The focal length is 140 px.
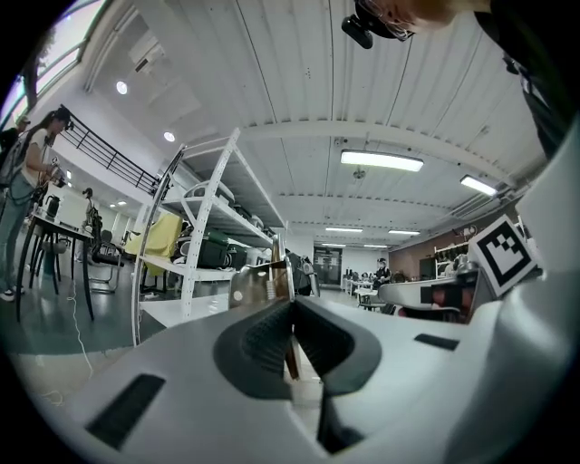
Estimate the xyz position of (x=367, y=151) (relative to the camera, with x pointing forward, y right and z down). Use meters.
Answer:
(1.424, 0.946, -0.988)

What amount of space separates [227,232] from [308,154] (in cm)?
169.4

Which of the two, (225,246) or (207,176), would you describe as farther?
(207,176)

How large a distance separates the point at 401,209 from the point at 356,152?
2760mm

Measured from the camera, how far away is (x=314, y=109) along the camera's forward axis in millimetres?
1284

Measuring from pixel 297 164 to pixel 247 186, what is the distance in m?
1.371

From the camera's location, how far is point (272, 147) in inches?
76.73

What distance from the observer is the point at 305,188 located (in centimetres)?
300.9

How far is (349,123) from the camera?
1.346m

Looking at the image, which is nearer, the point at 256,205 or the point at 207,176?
the point at 207,176

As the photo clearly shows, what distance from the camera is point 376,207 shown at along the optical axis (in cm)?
328.2

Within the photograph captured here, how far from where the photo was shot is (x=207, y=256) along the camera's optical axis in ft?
2.611

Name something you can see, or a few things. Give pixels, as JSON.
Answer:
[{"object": "brown handle", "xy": [291, 349]}]

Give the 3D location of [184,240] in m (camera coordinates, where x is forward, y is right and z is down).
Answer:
(0.796, -0.728, 0.063)

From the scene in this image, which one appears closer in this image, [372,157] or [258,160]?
[372,157]

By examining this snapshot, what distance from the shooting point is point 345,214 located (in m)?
3.978

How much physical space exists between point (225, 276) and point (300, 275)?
1646 mm

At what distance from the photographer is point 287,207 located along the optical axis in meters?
3.957
